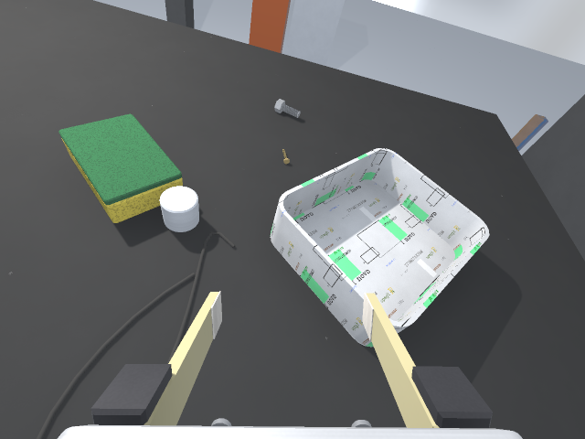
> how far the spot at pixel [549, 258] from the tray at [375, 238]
22.5cm
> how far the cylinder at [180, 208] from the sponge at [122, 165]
7.0cm
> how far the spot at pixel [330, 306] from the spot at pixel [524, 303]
21.1cm
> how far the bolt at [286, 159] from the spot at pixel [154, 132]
15.6cm
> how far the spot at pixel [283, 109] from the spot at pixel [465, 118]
35.2cm
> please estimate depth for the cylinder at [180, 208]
24.6cm
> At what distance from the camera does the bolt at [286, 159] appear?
34.9cm
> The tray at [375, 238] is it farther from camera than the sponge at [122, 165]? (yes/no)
yes
